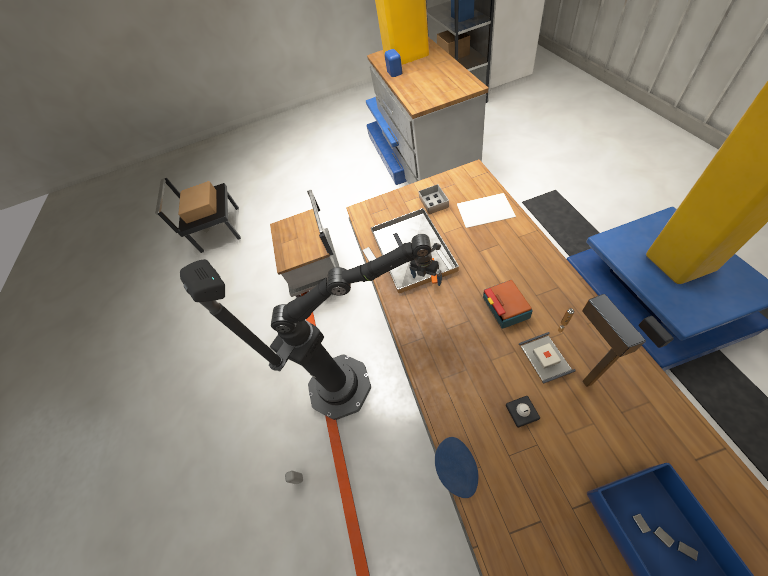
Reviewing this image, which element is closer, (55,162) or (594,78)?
(594,78)

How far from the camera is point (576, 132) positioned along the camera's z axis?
364.0 cm

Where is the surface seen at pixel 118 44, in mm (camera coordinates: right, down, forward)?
(-3188, -2924, 4028)

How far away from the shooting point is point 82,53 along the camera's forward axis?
3.994m

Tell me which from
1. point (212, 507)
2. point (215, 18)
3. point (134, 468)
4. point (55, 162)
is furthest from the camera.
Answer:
point (55, 162)

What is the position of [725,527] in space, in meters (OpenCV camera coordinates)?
(1.114, 0.781, 1.095)

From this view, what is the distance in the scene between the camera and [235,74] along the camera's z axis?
181.18 inches

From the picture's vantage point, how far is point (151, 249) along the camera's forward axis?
3836mm

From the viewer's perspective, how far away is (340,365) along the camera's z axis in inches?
96.46

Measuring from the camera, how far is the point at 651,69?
11.566ft

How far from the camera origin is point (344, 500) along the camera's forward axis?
2.073 meters

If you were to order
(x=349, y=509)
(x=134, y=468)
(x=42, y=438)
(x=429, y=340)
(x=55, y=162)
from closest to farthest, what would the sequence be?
(x=429, y=340) < (x=349, y=509) < (x=134, y=468) < (x=42, y=438) < (x=55, y=162)

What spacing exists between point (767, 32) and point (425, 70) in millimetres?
2620

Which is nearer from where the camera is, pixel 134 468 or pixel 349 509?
pixel 349 509

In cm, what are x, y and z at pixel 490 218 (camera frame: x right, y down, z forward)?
(64.0, -41.8, 201.6)

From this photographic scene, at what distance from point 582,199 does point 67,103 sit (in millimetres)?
6213

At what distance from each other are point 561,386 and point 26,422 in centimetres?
408.8

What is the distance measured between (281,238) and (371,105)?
209.1 cm

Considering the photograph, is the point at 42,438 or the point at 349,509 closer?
the point at 349,509

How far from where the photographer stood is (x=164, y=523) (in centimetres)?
219.9

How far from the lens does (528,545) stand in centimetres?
115.8

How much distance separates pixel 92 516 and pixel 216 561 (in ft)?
3.387

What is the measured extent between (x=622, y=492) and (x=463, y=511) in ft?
1.844
